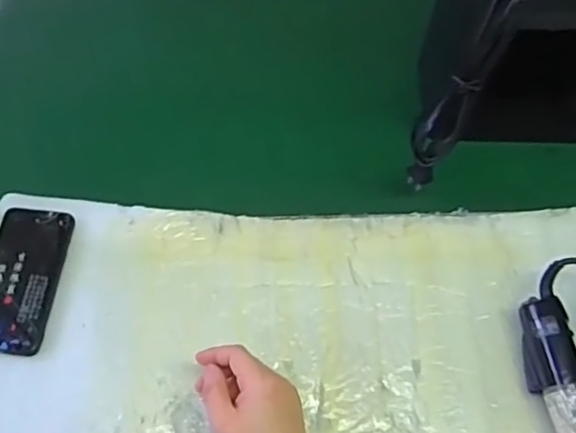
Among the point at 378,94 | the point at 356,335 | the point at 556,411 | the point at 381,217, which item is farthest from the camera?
the point at 378,94

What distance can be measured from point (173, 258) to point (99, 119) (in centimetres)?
28.8

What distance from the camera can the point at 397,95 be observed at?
28.82 inches

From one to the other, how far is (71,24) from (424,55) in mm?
440

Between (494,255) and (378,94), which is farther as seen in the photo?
(378,94)

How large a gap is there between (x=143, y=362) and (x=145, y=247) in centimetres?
12.2

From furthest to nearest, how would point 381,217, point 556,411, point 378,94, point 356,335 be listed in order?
point 378,94 > point 381,217 > point 356,335 > point 556,411

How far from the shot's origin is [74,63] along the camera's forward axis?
2.580ft

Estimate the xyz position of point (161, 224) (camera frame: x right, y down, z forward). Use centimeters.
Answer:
(-13.5, 0.9, 63.3)

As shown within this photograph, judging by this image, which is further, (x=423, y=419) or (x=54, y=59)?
(x=54, y=59)

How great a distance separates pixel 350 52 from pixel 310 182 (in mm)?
163

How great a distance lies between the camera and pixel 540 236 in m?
0.63

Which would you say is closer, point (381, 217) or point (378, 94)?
point (381, 217)

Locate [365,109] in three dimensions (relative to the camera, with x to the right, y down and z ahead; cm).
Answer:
(9.0, -12.6, 74.8)

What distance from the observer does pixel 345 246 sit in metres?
0.63

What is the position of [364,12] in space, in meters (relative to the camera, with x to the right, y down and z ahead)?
(0.084, -0.232, 0.726)

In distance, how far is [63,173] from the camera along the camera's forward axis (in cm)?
79.0

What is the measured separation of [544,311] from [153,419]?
1.205 ft

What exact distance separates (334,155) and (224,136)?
0.15m

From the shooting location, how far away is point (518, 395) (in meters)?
0.56

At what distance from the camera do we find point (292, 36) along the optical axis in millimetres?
771

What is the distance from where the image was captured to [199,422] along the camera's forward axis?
531 mm

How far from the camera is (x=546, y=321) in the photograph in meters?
0.56
